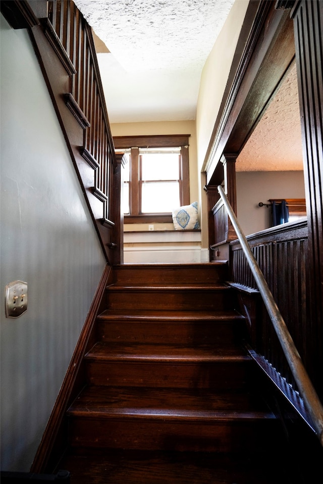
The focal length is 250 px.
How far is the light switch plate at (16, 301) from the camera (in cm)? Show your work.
Edges: (16, 280), (16, 318)
Real size ≈ 13.1 cm
Apparent size = 318 − 280 = 38 px
Depth = focal length × real size / apparent size = 250 × 13.1 / 38 = 86.2 cm
